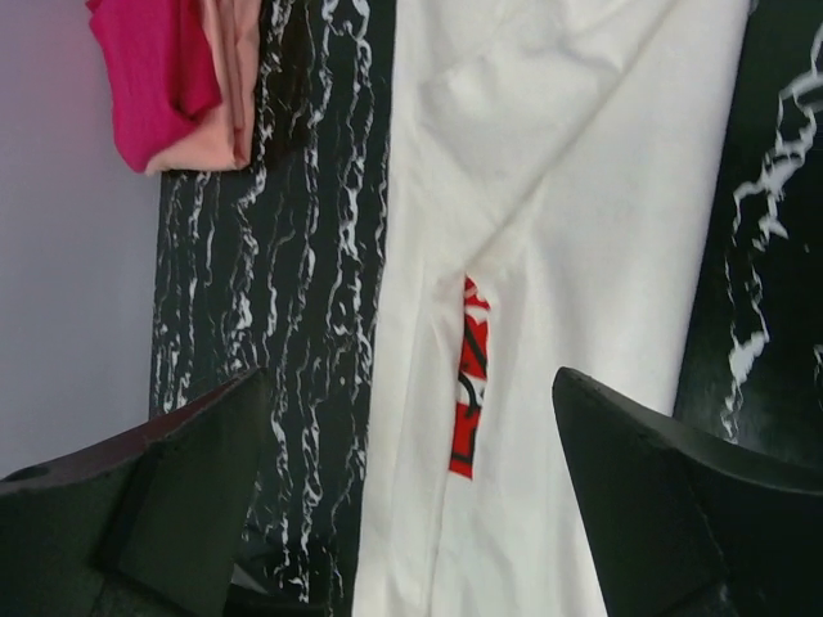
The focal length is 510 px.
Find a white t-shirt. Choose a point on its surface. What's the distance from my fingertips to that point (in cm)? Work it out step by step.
Where the fingertips would meet: at (410, 379), depth ≈ 14.9 cm
White t-shirt: at (558, 125), depth ≈ 32.2 cm
Forward = object depth − fingertip depth = 32.2 − 14.9 = 17.3 cm
Right of the fingertips ≈ 9.3 cm
Down from the fingertips ≈ -14.1 cm
Distance = √(forward² + right² + down²) = √(17.3² + 9.3² + (-14.1)²) = 24.2 cm
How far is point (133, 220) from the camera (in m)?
0.721
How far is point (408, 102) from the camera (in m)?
0.374
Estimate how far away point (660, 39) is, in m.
0.286
